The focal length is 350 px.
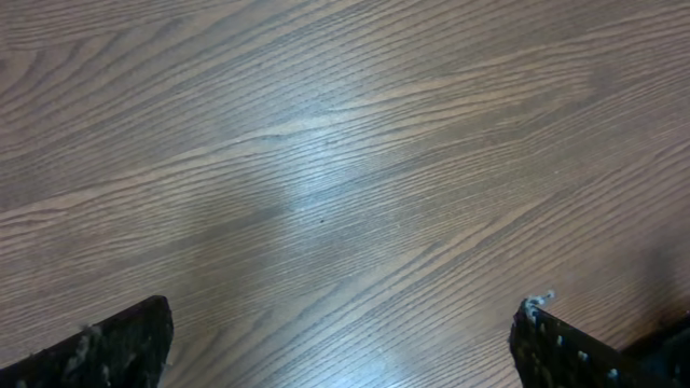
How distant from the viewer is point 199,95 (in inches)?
12.61

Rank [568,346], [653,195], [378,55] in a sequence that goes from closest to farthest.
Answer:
[568,346]
[378,55]
[653,195]

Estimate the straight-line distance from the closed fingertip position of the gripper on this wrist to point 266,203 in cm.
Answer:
24.9

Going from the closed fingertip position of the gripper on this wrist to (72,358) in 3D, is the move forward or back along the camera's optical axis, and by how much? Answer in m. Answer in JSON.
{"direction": "back", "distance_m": 0.033}

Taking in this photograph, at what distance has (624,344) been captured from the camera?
1.346 feet

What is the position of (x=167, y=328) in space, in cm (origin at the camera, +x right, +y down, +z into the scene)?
(-4.9, 3.6, 9.5)

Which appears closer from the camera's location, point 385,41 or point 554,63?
point 385,41

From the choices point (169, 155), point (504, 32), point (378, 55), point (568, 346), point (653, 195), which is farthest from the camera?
point (653, 195)

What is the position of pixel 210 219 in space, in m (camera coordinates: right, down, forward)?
(-0.125, 0.023, 0.322)

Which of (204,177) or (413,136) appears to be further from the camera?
(413,136)

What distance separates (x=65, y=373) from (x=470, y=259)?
363mm

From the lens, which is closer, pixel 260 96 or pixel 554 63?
pixel 260 96

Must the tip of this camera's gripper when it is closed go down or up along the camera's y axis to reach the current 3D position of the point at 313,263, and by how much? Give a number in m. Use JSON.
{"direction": "down", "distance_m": 0.033}

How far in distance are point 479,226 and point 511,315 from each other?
4.16 inches

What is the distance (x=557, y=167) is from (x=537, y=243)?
0.089 m

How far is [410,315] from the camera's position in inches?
14.14

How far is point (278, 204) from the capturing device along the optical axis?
334 mm

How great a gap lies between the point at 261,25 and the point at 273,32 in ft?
0.042

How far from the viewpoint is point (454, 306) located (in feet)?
1.209

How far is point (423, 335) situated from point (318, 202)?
176 mm

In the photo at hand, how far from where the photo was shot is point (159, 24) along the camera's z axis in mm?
314

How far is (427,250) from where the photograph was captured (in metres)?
0.363

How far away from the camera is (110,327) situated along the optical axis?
7.2 centimetres

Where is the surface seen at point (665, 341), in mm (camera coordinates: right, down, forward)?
(361, 166, 392)

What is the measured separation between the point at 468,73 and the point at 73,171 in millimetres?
389

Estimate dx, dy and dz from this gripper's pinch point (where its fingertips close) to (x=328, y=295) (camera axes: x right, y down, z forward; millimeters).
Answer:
(-16, 65, 248)

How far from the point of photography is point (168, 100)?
0.315 meters
